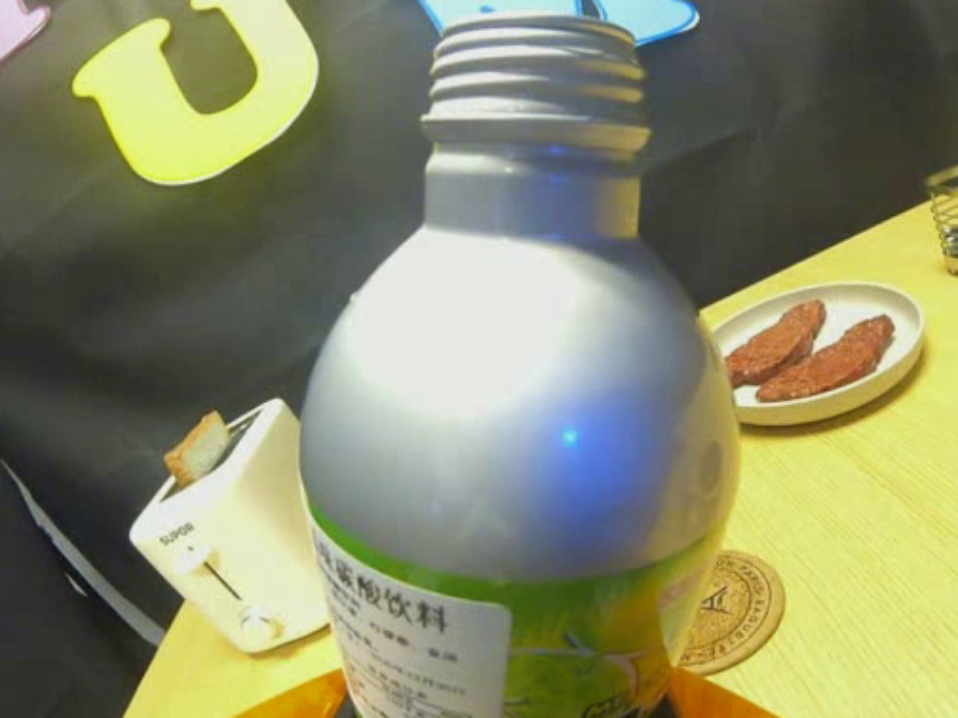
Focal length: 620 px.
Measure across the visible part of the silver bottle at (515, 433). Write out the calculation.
True span: about 5.8 cm
Opposite edges: (304, 484), (725, 383)
Span in pixels = sqrt((725 - 304)^2 + (484 - 383)^2) = 433 px
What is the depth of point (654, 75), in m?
0.650
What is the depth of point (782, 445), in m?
0.419
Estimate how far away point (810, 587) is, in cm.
29.8
